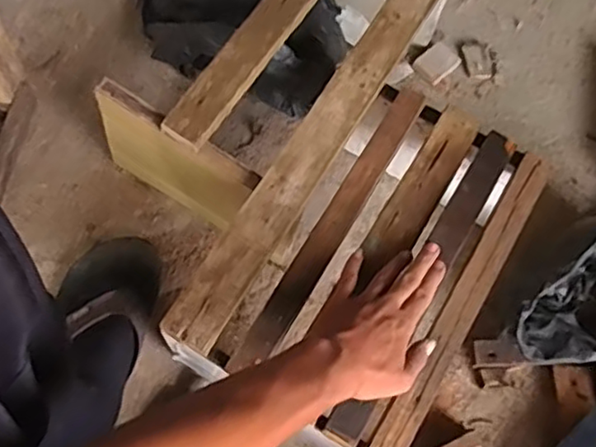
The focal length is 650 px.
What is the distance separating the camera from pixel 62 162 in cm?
83.9

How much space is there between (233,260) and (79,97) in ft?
1.30

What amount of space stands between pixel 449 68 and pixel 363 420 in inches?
20.98

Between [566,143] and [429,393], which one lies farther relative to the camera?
[566,143]

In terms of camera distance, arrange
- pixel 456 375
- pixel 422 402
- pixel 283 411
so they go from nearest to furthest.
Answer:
pixel 283 411
pixel 422 402
pixel 456 375

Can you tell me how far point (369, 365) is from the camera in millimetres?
532

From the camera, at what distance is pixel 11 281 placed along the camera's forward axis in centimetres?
33.1

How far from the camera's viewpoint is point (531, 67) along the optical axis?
0.94m

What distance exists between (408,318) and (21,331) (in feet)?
1.12

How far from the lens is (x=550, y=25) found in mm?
962

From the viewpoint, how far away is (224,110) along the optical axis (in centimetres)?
68.6

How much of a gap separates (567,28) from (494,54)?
0.411 feet

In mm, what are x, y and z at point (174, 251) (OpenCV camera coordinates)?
(-154, 34, 801)

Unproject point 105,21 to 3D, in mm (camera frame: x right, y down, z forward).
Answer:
(-273, -286, 911)

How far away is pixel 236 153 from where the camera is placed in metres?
0.86

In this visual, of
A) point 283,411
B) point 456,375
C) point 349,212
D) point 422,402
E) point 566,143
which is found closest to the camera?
point 283,411

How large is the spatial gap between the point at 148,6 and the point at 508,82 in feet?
1.68

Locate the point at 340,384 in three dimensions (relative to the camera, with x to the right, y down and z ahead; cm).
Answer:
(3.2, 12.4, 49.9)

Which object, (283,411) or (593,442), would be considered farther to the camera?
(593,442)

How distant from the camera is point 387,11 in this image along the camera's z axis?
743 millimetres

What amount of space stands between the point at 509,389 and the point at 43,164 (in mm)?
644

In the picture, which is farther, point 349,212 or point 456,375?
point 456,375

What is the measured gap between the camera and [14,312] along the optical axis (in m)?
0.34
